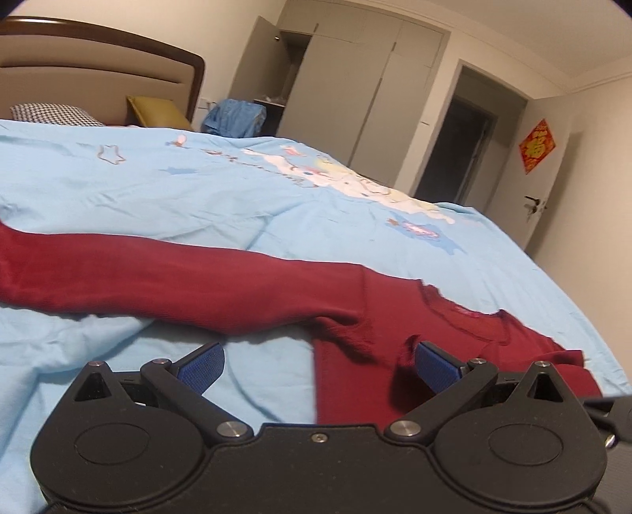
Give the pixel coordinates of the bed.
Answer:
(237,189)

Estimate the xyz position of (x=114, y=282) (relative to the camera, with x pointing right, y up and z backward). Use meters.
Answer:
(-0.153, -0.008, -0.181)

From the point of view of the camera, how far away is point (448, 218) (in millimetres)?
1244

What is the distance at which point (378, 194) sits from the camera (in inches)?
49.64

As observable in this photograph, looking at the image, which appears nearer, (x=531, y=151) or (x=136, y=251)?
(x=136, y=251)

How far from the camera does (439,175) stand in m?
4.03

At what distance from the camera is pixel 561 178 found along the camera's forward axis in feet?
6.34

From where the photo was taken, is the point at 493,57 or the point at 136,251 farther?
the point at 493,57

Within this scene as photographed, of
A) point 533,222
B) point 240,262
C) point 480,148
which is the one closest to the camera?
point 240,262

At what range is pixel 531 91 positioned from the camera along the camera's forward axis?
2.04m

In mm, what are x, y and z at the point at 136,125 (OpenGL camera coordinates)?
(-1076, 860, -1325)

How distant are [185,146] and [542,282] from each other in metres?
1.25

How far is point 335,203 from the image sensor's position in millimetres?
795

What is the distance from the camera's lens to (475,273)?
0.63m

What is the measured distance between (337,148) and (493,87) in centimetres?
199.9

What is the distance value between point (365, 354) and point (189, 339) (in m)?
0.14

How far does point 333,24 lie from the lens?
2301mm

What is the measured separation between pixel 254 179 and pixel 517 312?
0.70m
